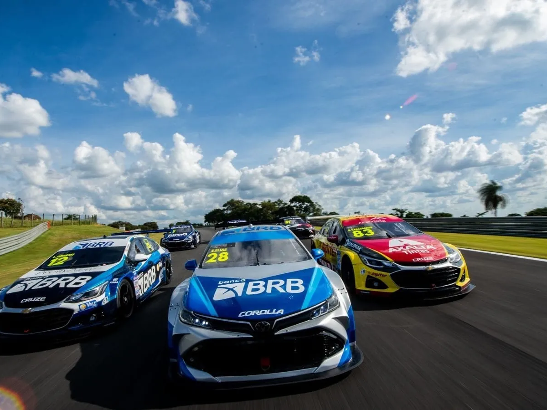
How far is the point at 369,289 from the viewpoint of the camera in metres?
6.20

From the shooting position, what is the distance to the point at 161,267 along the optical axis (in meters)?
8.28

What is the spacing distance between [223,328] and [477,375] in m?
2.27

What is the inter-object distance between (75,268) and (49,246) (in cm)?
2235

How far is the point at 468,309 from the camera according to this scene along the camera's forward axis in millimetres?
5483

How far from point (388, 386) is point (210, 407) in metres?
1.50

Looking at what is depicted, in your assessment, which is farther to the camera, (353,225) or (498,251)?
(498,251)

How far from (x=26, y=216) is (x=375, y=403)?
2814 inches

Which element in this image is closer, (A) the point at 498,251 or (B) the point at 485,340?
(B) the point at 485,340

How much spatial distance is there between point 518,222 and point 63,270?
17364 millimetres

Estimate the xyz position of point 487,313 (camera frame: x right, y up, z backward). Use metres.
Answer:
(2.94, -1.50, -5.25)

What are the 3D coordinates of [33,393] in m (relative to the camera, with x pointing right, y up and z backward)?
(-2.26, -1.78, -3.30)

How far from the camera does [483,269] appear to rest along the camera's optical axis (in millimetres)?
8690

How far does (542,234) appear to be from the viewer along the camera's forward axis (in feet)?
48.9

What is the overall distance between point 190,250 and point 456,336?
53.9ft

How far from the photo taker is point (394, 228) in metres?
7.60

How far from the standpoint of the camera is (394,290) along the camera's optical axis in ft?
19.2

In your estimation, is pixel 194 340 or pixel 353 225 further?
pixel 353 225

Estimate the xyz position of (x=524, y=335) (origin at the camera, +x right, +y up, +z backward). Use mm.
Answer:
(2825, -1480, -4338)

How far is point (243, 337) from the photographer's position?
3.10 meters

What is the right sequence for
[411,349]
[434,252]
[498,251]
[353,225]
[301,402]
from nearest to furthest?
1. [301,402]
2. [411,349]
3. [434,252]
4. [353,225]
5. [498,251]

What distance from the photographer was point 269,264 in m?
4.60

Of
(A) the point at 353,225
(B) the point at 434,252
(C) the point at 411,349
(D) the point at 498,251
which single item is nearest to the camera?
(C) the point at 411,349
